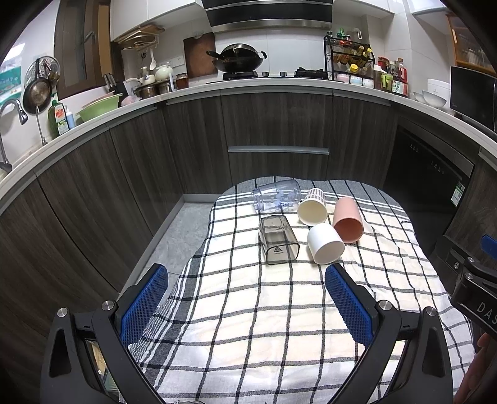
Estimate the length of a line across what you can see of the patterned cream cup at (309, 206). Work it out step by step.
True span: about 6.9 cm
Opposite edges: (297, 208), (326, 205)
Apparent span = sqrt((326 - 297)^2 + (208 - 205)^2) = 29 px
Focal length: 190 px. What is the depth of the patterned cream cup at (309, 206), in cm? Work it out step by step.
Depth = focal length * true span / apparent span = 190 * 6.9 / 29 = 45.2 cm
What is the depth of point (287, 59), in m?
1.093
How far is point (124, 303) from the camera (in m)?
0.066
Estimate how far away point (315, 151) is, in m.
0.989
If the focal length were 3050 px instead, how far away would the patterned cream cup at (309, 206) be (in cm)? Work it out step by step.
Depth = focal length * true span / apparent span = 3050 * 6.9 / 29 = 725.7 cm
